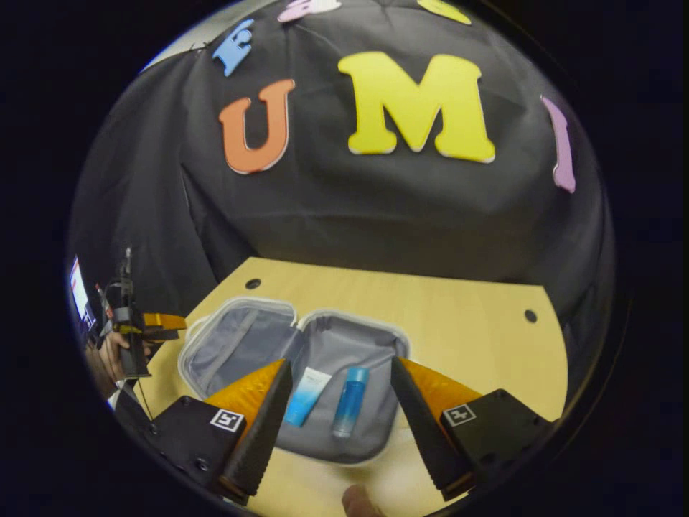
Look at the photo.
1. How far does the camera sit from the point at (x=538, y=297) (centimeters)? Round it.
49
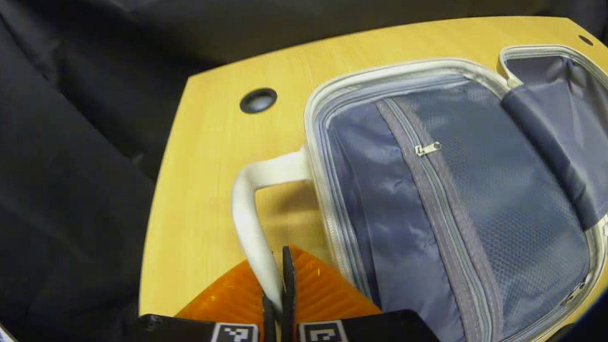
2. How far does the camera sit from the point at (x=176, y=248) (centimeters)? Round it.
20
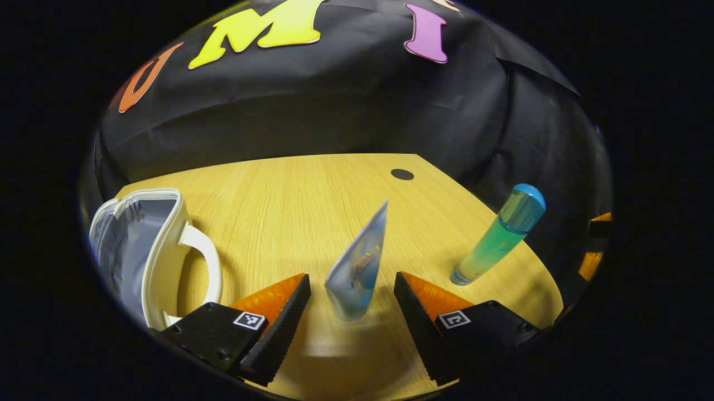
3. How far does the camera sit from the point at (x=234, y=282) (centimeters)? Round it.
14
